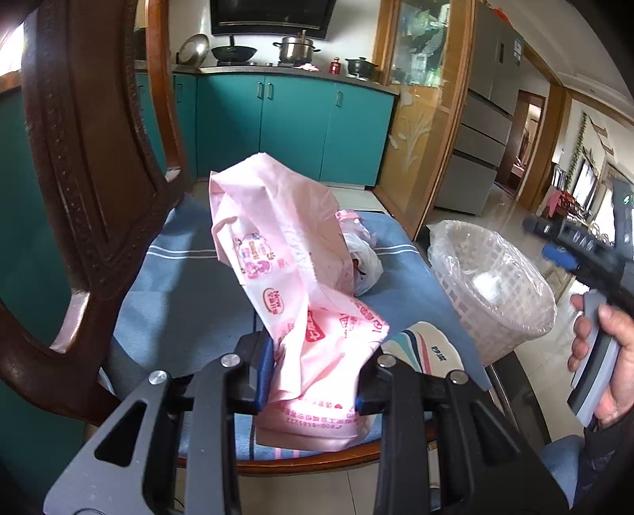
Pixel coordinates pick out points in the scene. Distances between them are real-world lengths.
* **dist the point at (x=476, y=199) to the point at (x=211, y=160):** 81.5 inches
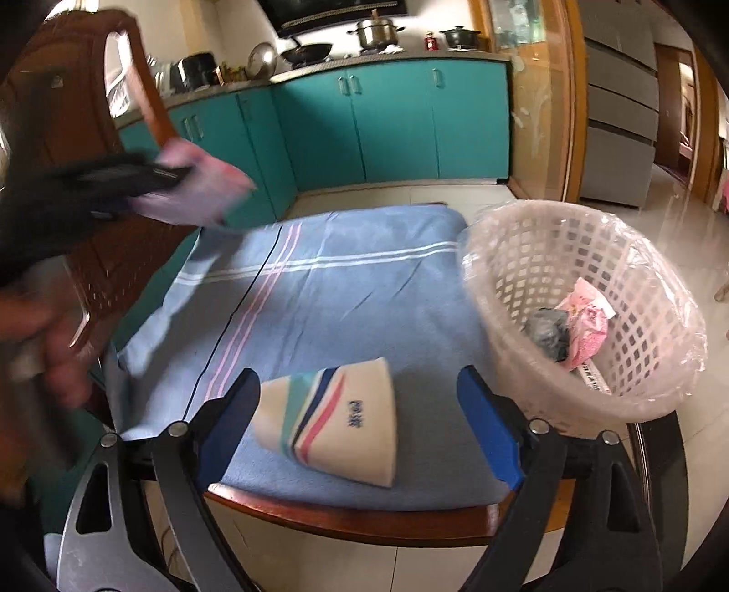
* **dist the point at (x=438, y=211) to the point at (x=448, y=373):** 9.8 inches
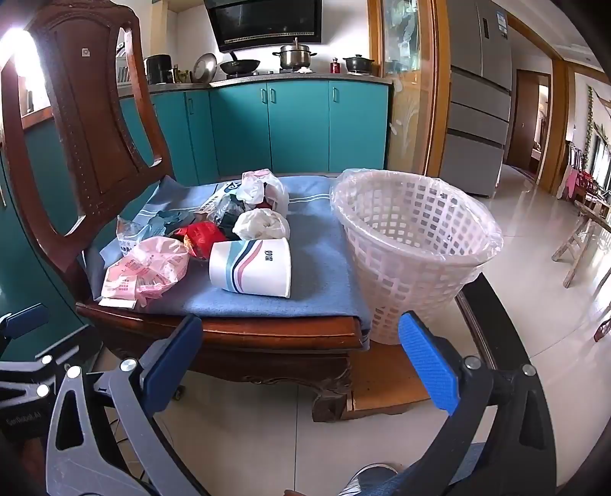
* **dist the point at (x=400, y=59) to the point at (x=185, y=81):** 63.6 inches
